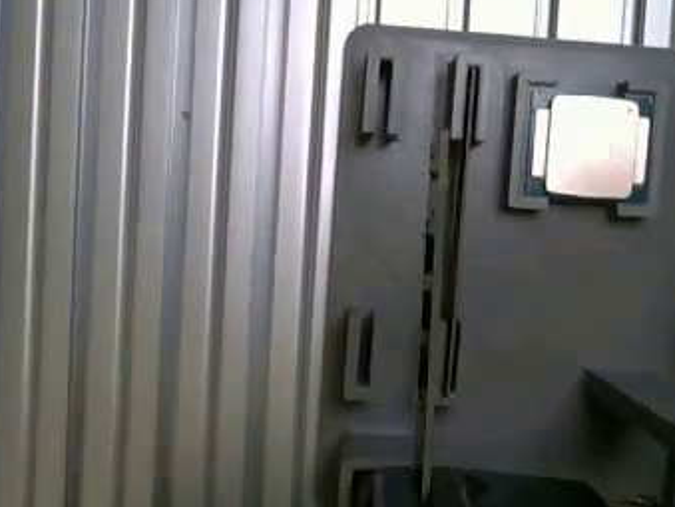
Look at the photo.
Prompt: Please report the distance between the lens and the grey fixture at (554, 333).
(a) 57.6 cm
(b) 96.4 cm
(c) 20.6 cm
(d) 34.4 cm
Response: d

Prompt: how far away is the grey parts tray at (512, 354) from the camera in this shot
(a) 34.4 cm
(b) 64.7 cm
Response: a

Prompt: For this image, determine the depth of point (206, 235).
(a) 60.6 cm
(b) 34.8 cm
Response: b

